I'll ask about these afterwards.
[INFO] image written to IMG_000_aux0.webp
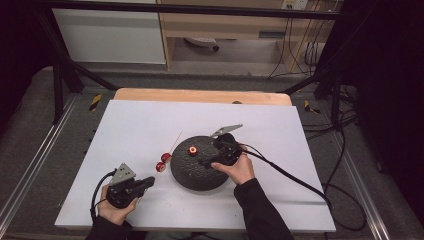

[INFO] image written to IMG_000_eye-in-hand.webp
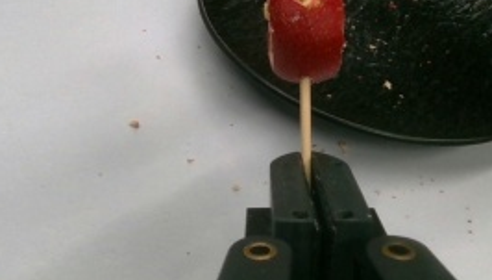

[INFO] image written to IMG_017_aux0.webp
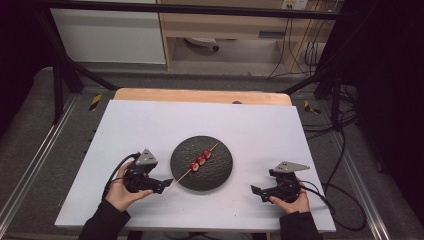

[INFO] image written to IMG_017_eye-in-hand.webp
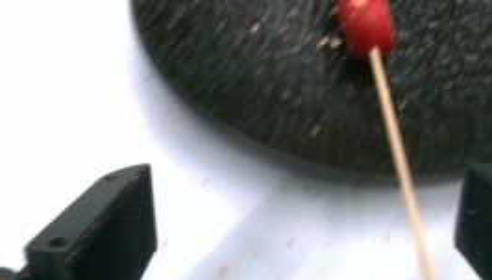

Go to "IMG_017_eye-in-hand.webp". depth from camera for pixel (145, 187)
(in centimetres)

Approximately 9 cm

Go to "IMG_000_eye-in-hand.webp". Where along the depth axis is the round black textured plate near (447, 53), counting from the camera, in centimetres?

Approximately 23 cm

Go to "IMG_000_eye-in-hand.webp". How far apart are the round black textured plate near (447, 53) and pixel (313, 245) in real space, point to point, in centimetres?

Approximately 20 cm

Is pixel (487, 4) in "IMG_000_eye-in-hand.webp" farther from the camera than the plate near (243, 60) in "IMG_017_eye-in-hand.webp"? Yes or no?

Yes

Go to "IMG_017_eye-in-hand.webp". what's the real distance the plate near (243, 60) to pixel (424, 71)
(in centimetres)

Approximately 8 cm

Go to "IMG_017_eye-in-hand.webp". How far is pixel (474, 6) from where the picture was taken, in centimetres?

Approximately 19 cm

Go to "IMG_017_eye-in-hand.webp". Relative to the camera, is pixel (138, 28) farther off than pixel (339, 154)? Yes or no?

Yes

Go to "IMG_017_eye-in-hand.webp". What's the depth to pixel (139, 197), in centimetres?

Approximately 9 cm

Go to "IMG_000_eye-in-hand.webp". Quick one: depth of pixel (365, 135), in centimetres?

Approximately 20 cm

